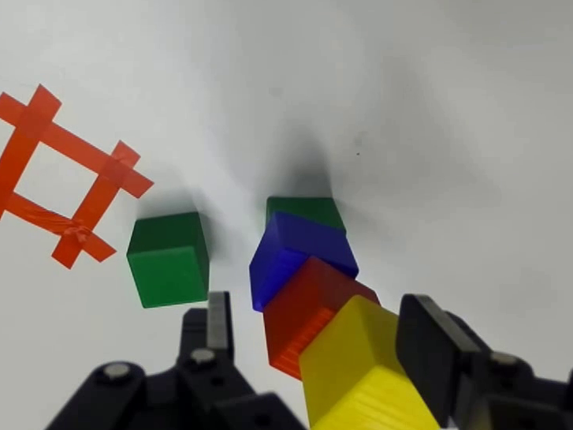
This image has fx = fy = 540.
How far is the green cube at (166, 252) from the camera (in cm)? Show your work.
Real size ≈ 6.6 cm
Opposite edges: (162, 216), (173, 304)
Size in the image = √((173 − 162)² + (304 − 216)²) = 89 px
Distance = focal length × real size ÷ size in the image = 540 × 6.6 ÷ 89 = 40.0 cm
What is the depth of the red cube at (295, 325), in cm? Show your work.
Real size ≈ 6.1 cm
Opposite edges: (268, 353), (347, 276)
Size in the image = √((347 − 268)² + (353 − 276)²) = 110 px
Distance = focal length × real size ÷ size in the image = 540 × 6.1 ÷ 110 = 29.9 cm
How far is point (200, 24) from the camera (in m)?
0.336
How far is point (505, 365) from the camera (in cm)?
12.5
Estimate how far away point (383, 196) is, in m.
0.399
